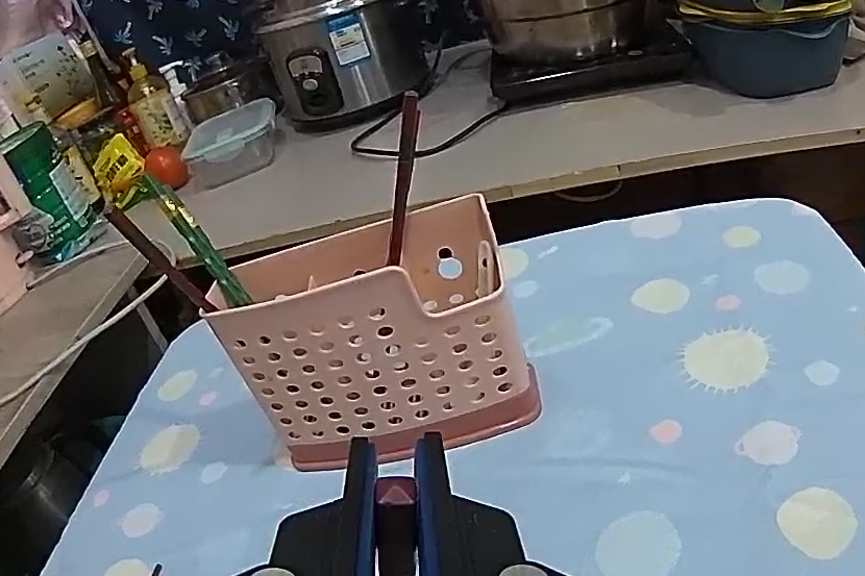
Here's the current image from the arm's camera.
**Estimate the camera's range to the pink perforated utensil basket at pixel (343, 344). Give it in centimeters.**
39.0 centimeters

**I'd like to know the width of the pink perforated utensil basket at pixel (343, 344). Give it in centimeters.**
17.9 centimeters

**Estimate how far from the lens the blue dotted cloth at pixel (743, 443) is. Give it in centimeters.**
34.4 centimeters

